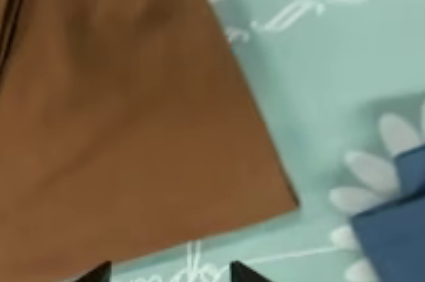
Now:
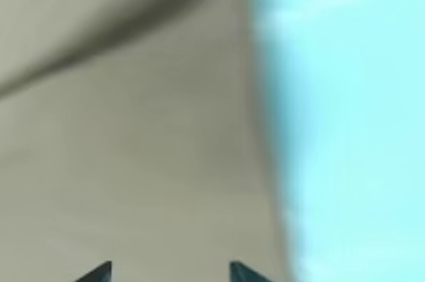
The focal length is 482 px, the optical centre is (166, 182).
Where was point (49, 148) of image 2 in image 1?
out of view
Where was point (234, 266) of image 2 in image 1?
on the gripper
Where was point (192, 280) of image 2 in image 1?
out of view
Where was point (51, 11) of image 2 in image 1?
out of view
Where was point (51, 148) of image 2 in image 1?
out of view
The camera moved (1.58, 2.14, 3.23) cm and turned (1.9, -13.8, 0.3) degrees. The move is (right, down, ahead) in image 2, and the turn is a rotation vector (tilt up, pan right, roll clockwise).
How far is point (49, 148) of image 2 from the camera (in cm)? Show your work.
In image 1: out of view, so can't triangulate
Estimated depth ≈ 33.4 cm
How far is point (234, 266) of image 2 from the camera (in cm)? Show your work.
In image 1: it moves with the camera, so can't triangulate
Estimated depth ≈ 19.1 cm
